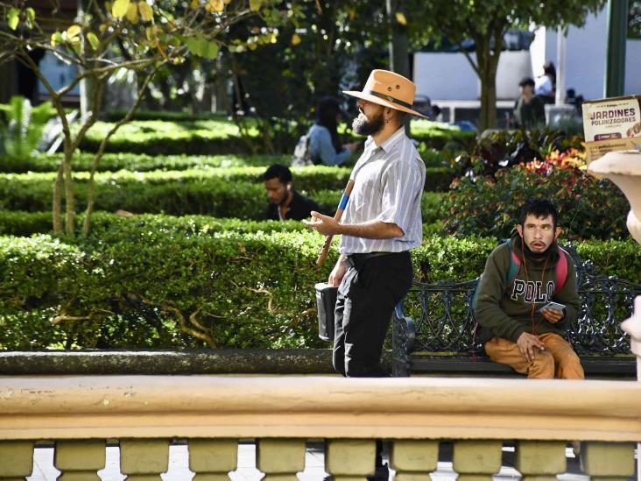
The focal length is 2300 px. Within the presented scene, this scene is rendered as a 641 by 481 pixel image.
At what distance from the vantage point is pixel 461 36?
1720 inches

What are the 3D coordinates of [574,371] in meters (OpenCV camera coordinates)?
(1.29, 0.67, 11.70)

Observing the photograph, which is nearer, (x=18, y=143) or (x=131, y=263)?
(x=131, y=263)

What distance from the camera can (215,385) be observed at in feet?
21.2

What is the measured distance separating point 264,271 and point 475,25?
26.4 meters

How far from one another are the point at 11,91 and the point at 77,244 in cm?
4744

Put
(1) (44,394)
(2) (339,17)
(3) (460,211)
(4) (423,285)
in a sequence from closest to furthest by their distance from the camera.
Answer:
(1) (44,394)
(4) (423,285)
(3) (460,211)
(2) (339,17)

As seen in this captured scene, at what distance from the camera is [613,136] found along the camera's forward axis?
12867mm

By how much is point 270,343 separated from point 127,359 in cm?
124

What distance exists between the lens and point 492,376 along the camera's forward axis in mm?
12687

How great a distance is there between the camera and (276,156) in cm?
3497

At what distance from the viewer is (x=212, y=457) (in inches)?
260

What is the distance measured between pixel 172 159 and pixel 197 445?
27.2 meters

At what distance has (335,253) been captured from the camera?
47.7ft

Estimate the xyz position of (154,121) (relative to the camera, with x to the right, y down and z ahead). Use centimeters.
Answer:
(-418, -300, 5806)

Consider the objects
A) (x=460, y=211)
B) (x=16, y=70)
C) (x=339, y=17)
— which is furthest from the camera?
(x=16, y=70)

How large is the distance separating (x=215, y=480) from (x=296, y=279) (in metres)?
8.04

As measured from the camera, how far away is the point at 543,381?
6648 millimetres

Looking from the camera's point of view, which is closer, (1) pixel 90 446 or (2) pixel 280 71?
(1) pixel 90 446

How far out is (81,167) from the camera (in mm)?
31859

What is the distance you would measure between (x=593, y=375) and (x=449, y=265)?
1.58 m

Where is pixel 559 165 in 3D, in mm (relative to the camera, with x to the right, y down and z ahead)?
(1882, -594, 18172)

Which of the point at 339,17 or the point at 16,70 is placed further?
the point at 16,70
